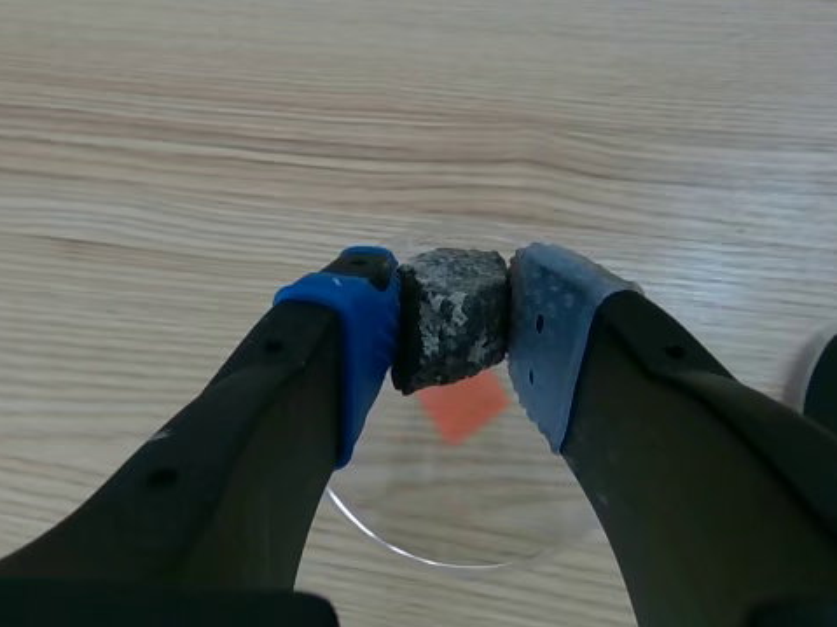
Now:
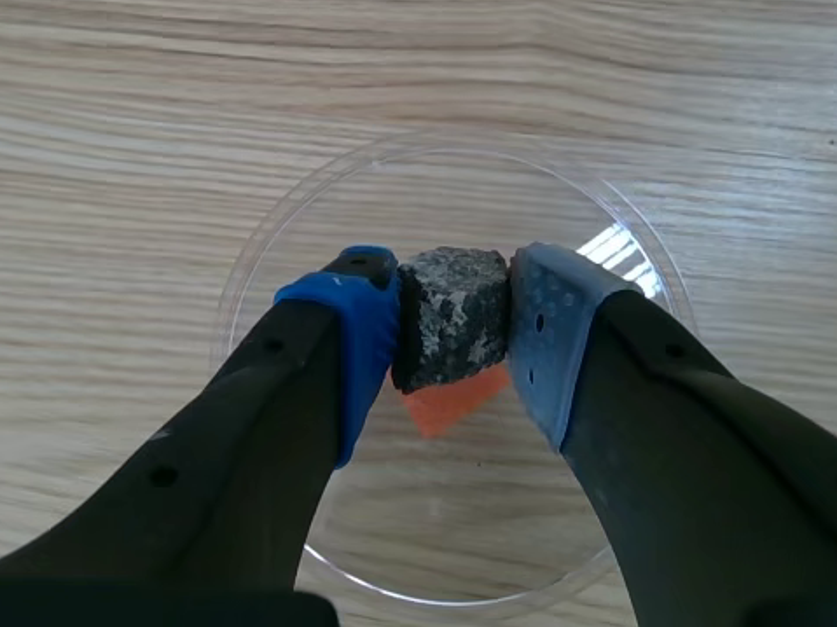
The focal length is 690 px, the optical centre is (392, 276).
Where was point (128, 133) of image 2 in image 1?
[224, 221]
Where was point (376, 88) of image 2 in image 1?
[409, 190]
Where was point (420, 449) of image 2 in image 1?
[444, 453]
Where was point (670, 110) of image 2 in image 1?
[623, 208]
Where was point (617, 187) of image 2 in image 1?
hidden
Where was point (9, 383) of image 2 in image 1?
[134, 405]
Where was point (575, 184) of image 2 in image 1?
hidden
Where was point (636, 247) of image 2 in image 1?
hidden
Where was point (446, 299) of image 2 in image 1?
moved
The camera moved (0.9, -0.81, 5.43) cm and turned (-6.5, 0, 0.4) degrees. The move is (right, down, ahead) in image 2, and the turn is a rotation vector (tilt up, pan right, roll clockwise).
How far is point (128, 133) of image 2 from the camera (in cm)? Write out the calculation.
Match in image 1: (224, 221)
Lens distortion: small
With the camera's turn undone = (224, 221) rotated by (6.5, 0, -0.4) degrees = (221, 142)
Shift in x = 221 − 128 = 93 px
Pixels from centre = 221 − 392 = -171 px
Depth = (focal length × move right − pixels from centre × move ahead) ÷ shift = (690 × 0.9 − (-171) × 5.43) ÷ 93 = (621 − (-928.53)) ÷ 93 = 1549.53 ÷ 93 = 16.7 cm
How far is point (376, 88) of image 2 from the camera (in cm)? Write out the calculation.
Match in image 1: (409, 190)
Lens distortion: small
With the camera's turn undone = (409, 190) rotated by (6.5, 0, -0.4) degrees = (408, 109)
Shift in x = 408 − 376 = 32 px
Pixels from centre = 408 − 392 = 16 px
Depth = (focal length × move right − pixels from centre × move ahead) ÷ shift = (690 × 0.9 − 16 × 5.43) ÷ 32 = (621 − 86.88) ÷ 32 = 534.12 ÷ 32 = 16.7 cm
